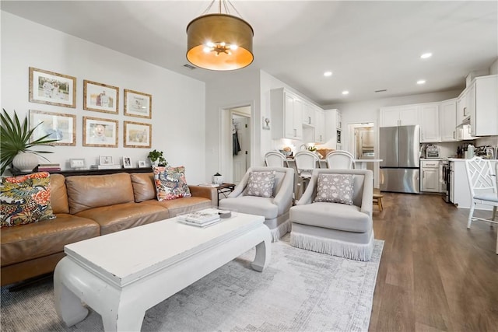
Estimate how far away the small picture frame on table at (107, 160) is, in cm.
361.1
